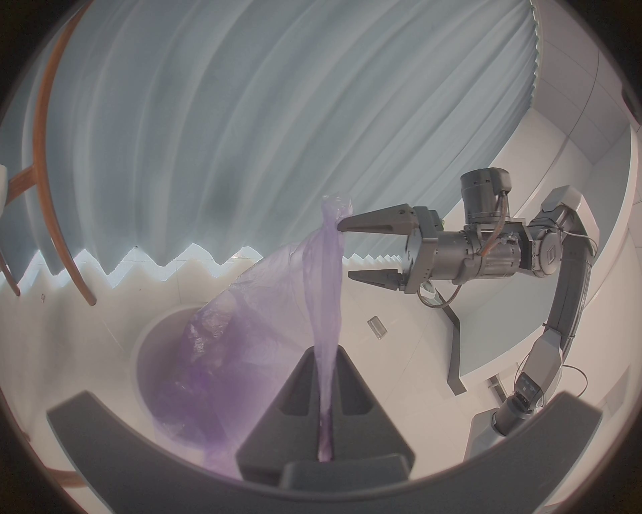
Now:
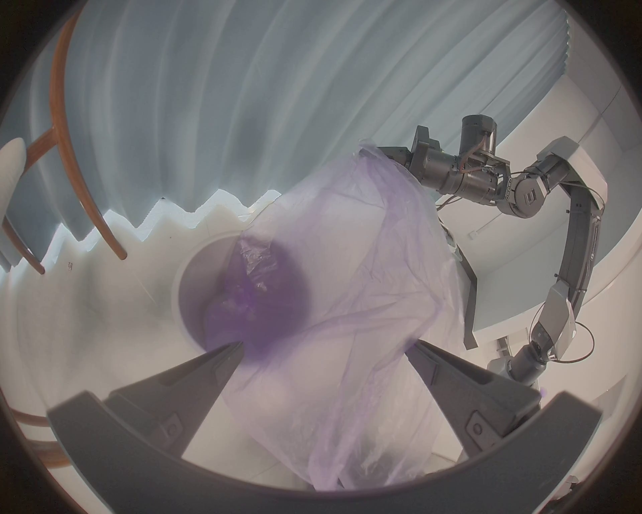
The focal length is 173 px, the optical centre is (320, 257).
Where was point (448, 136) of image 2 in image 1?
[420, 189]
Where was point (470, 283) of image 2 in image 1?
[453, 325]
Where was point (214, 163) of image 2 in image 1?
[188, 219]
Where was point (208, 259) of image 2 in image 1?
[168, 328]
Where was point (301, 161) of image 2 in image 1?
[276, 220]
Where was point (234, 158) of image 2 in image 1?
[209, 215]
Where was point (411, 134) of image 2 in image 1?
[384, 191]
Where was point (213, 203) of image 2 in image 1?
[186, 258]
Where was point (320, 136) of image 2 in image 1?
[294, 197]
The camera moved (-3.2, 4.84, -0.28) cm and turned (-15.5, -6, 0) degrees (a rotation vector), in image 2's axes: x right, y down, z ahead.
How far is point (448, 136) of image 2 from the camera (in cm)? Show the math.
Match in image 1: (420, 189)
Lens distortion: too large to triangulate
Depth ≈ 69.0 cm
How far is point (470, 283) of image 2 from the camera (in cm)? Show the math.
Match in image 1: (453, 325)
Lens distortion: too large to triangulate
Depth ≈ 150.8 cm
